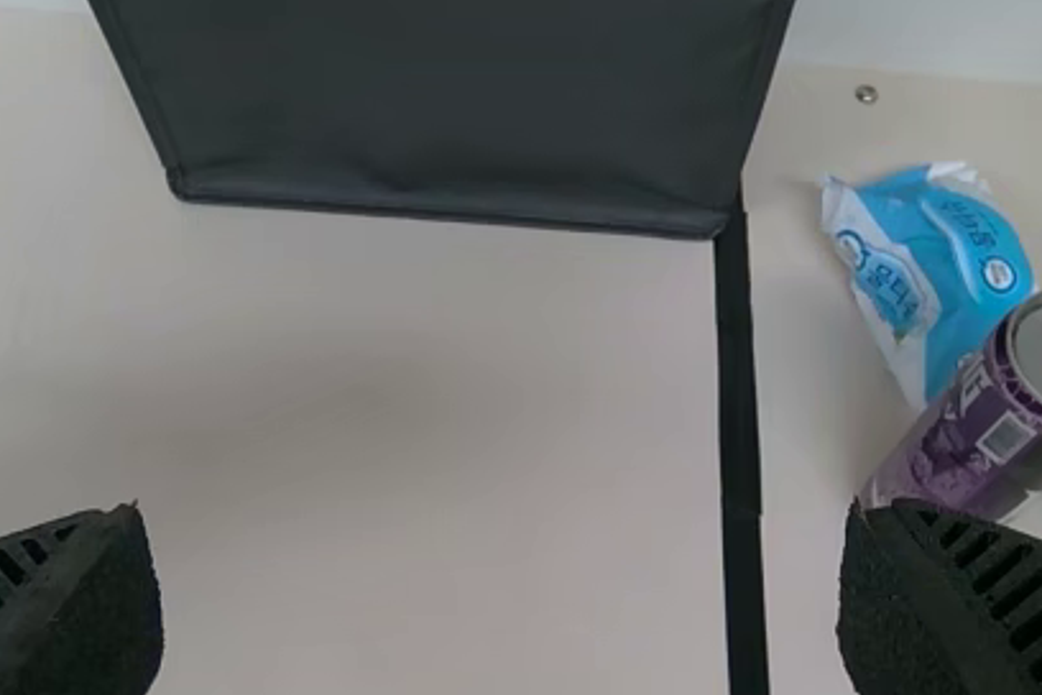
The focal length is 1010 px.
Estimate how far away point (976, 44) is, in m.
0.580
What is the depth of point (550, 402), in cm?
48.8
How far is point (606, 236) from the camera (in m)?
0.530
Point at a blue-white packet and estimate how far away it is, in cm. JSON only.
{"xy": [936, 261], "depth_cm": 46.9}
